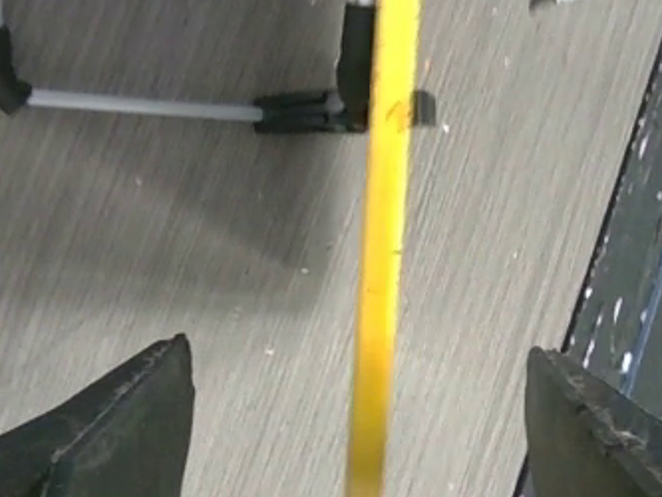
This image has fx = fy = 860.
Q: What's the distance to pixel (x=659, y=438) from the camera position?
A: 182 millimeters B: 640 millimeters C: 341 millimeters D: 97 millimeters
A: D
Q: Tell me which of pixel (x=64, y=279) and pixel (x=406, y=267) is more distant from the lens.
A: pixel (x=64, y=279) B: pixel (x=406, y=267)
A: B
Q: When you look at this photo, can you tell me which of the two, pixel (x=478, y=382) or pixel (x=132, y=398), is positioned farther away from the camera that took it?
A: pixel (x=132, y=398) B: pixel (x=478, y=382)
A: B
Q: So how far away from us is pixel (x=452, y=169) in this picture?
A: 387 millimeters B: 229 millimeters
A: A
